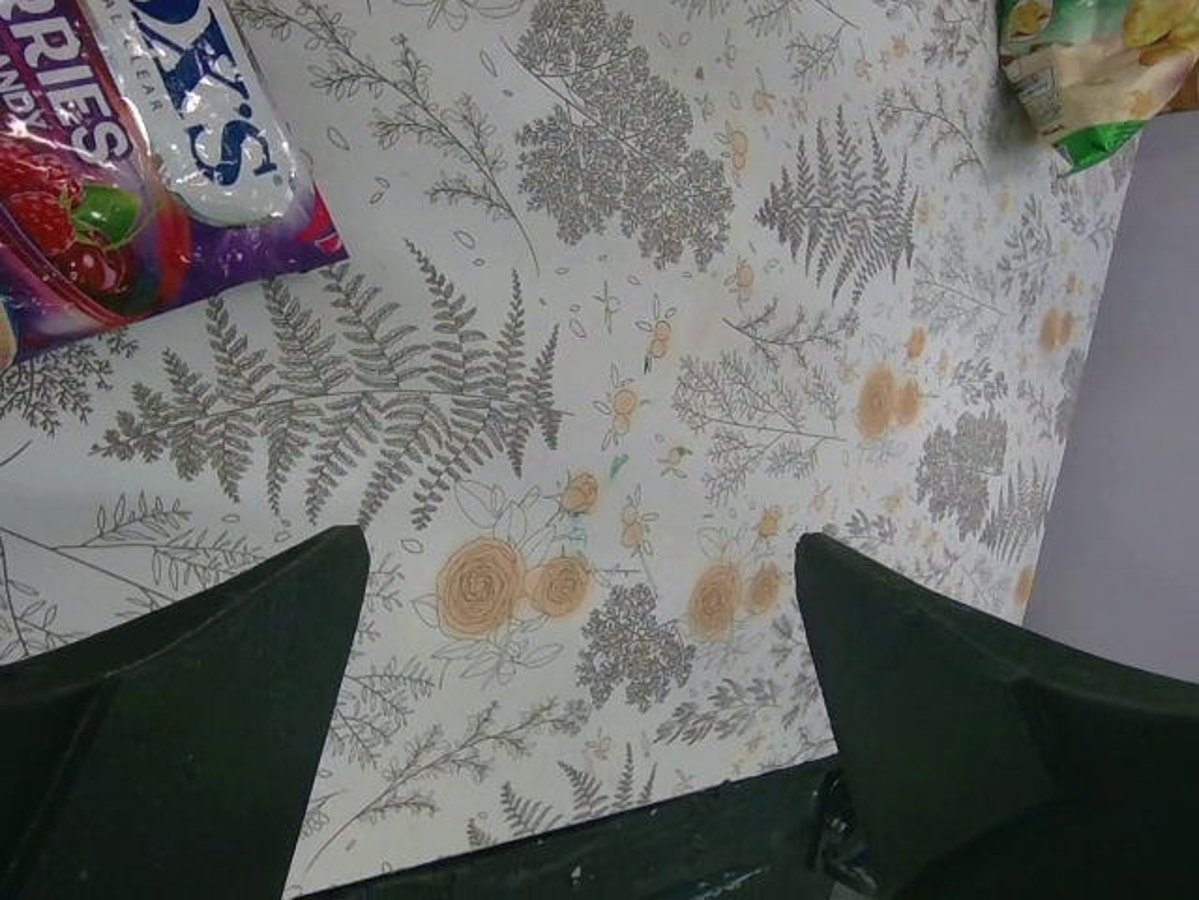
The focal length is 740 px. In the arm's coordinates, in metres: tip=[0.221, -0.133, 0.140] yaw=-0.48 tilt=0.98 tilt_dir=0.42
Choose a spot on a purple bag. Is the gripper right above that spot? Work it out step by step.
Purple bag: pixel (132, 188)
Where the gripper would land: (329, 464)
Gap right in the image ≈ -0.055 m
Gap up in the image ≈ 0.075 m
Image right, in the arm's axes = (cos(yaw), sin(yaw)) = (cos(-0.48), sin(-0.48)) = (0.887, -0.462)
Image up, in the arm's axes = (-sin(yaw), cos(yaw)) = (0.462, 0.887)
Move = gap right · image right + gap up · image up = -0.055 · (0.887, -0.462) + 0.075 · (0.462, 0.887) = (-0.014, 0.092) m
New position = tip + move = (0.221, -0.133) + (-0.014, 0.092) = (0.207, -0.041) m
Distance to move = √((-0.014)² + 0.092²) = 0.093 m
Lined up (within 0.02 m)? 0.093 ≥ 0.02, so no
